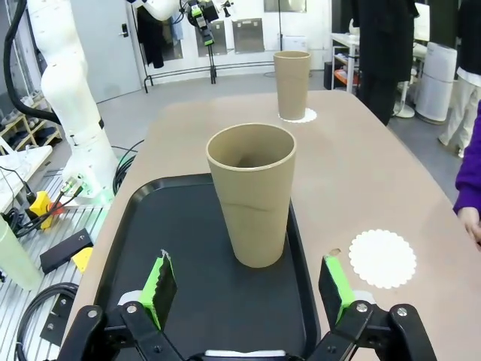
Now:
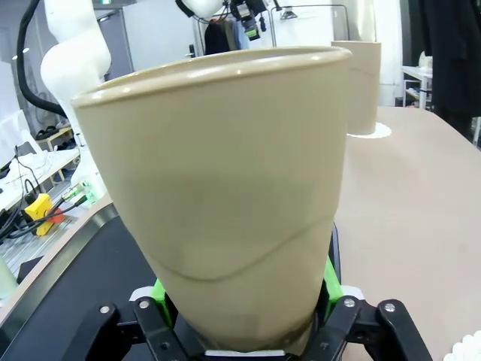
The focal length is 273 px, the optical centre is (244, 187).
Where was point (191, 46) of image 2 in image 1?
[123, 25]
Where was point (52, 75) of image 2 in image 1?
[53, 92]
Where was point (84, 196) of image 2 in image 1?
[80, 187]
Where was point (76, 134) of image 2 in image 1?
[69, 135]
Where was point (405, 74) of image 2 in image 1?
[334, 41]
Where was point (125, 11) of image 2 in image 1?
out of view
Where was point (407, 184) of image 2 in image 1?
[328, 155]
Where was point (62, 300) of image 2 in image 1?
[138, 255]
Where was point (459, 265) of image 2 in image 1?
[358, 200]
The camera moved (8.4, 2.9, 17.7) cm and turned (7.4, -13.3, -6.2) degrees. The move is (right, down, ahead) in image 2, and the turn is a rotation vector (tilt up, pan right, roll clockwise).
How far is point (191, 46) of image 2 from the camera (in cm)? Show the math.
Match in image 1: (123, 25)
Lens distortion: too large to triangulate
Depth ~ 334.7 cm
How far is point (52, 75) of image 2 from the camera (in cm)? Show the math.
Match in image 1: (53, 92)
Lens distortion: too large to triangulate
Depth ~ 39.3 cm
